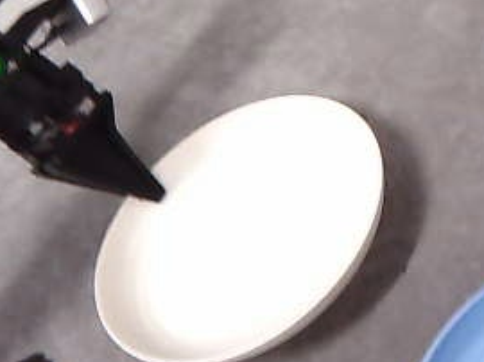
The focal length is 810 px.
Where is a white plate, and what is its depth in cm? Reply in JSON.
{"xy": [212, 275], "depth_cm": 49.9}
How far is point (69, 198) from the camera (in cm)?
62.3
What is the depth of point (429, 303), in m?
0.43
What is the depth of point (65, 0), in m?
0.52
